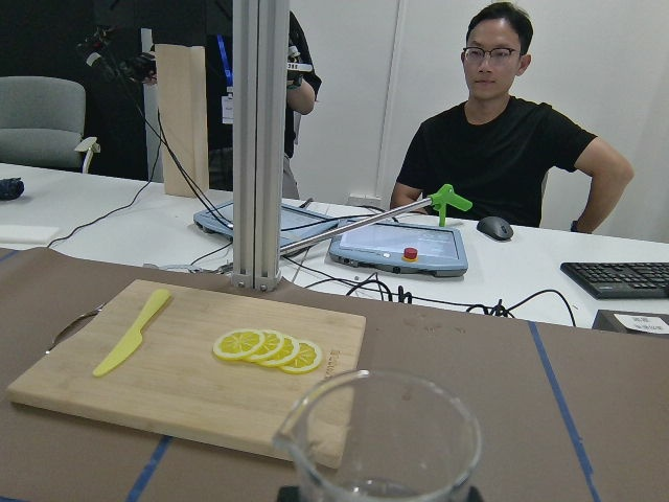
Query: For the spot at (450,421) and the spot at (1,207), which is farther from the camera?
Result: The spot at (1,207).
